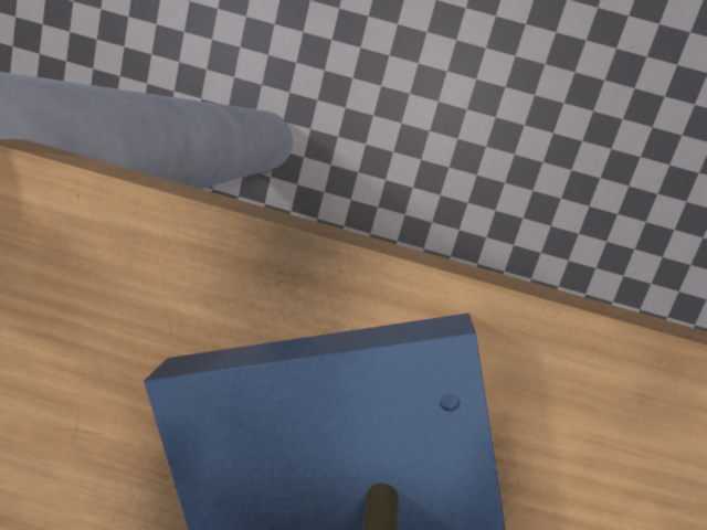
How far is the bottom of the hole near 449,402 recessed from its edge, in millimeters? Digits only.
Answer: 3
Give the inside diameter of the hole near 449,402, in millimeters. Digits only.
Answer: 8
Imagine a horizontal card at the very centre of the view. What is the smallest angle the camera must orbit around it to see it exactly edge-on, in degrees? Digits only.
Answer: 75
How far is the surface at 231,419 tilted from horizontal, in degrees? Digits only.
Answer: 0
